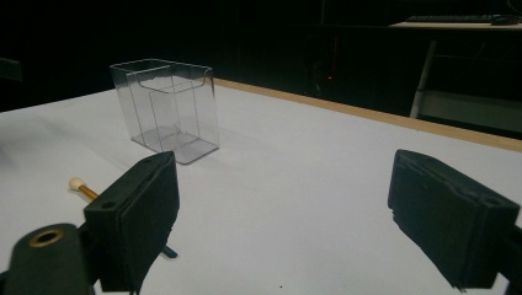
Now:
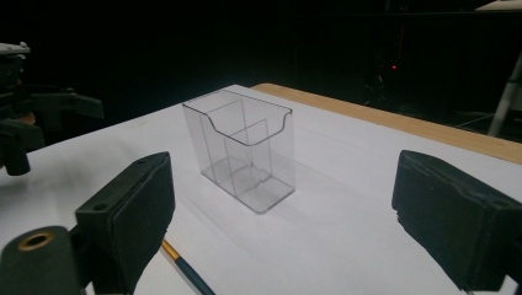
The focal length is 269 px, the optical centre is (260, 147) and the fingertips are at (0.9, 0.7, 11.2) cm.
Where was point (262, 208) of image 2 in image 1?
[187, 160]
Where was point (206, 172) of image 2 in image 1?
[136, 139]
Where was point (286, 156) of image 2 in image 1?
[211, 124]
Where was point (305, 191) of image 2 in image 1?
[230, 149]
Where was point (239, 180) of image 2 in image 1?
[167, 143]
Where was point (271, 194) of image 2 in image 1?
[196, 151]
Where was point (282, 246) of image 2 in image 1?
[202, 186]
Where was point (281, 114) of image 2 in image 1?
[204, 73]
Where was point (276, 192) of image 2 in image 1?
[201, 149]
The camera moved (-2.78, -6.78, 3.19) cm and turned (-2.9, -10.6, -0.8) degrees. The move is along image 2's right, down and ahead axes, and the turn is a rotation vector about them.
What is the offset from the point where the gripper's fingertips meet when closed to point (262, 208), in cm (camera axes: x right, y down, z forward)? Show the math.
In image 1: (187, 160)
Lens distortion: small
Without the rotation = (187, 160) rotated by (2.9, 10.6, 0.8) degrees = (238, 145)
Shift in y = 145 - 208 = -63 px
Pixels from centre = 145 - 147 = -2 px
Depth = (focal length * move down - pixels from centre * move ahead) / shift = (269 * (-6.78) - (-2) * 3.19) / (-63) = (-1823.82 - (-6.38)) / (-63) = -1817.44 / (-63) = 28.8 cm
Right of the camera = (x - centre x) * depth / focal length = (262 - 260) * 28.8 / 269 = 0.2 cm
Down from the camera = (y - centre y) * depth / focal length = (208 - 147) * 28.8 / 269 = 6.5 cm
From the fingertips = (right, down, depth) - fingertips = (0.2, 6.5, 28.8) - (0.9, 0.7, 11.2) = (-0.7, 5.8, 17.6) cm
Between the fingers? no
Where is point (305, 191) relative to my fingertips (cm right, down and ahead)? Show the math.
In image 1: (230, 149)
Lens distortion: small
Without the rotation = (230, 149) rotated by (2.9, 10.6, 0.8) degrees = (280, 135)
Shift in y = 135 - 191 = -56 px
Pixels from centre = 135 - 147 = -12 px
Depth = (focal length * move down - pixels from centre * move ahead) / shift = (269 * (-6.78) - (-12) * 3.19) / (-56) = (-1823.82 - (-38.28)) / (-56) = -1785.54 / (-56) = 31.9 cm
Right of the camera = (x - centre x) * depth / focal length = (305 - 260) * 31.9 / 269 = 5.3 cm
Down from the camera = (y - centre y) * depth / focal length = (191 - 147) * 31.9 / 269 = 5.2 cm
From the fingertips = (right, down, depth) - fingertips = (5.3, 5.2, 31.9) - (0.9, 0.7, 11.2) = (4.4, 4.5, 20.7) cm
Between the fingers? no
